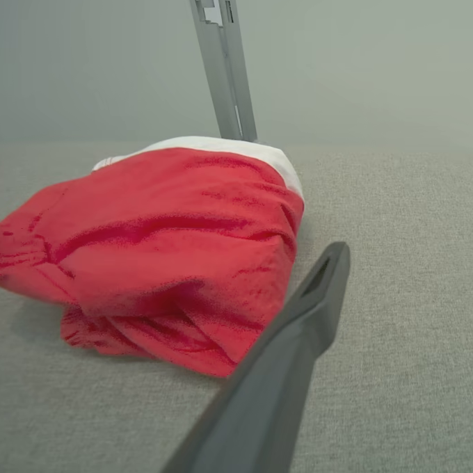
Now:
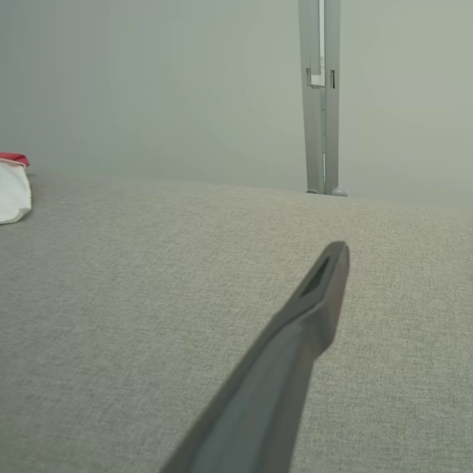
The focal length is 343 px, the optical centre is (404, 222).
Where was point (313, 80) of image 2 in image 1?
[207, 15]
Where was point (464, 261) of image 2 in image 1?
[374, 196]
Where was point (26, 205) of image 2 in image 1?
out of view
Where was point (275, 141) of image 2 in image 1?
[174, 91]
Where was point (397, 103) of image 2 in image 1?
[309, 36]
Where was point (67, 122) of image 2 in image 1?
out of view
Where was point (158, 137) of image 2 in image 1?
[36, 99]
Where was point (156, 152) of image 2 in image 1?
[37, 117]
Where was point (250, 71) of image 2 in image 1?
[129, 8]
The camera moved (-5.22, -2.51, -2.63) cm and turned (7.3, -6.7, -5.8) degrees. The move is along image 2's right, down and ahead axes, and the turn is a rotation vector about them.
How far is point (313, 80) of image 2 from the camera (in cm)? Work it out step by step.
Match in image 1: (207, 15)
Lens distortion: too large to triangulate
Depth ≈ 66.7 cm
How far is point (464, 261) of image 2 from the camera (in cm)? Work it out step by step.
Match in image 1: (374, 196)
Lens distortion: small
Corrected for the turn = (374, 196) rotated by (-7.3, 6.7, 5.8) degrees = (415, 239)
Parallax in x = 415 - 464 = -49 px
Pixels from centre = 415 - 404 = 11 px
Depth = (focal length * move right - pixels from centre * move ahead) / parallax = (343 * (-5.22) - 11 * (-2.63)) / (-49) = (-1790.46 - (-28.93)) / (-49) = -1761.53 / (-49) = 35.9 cm
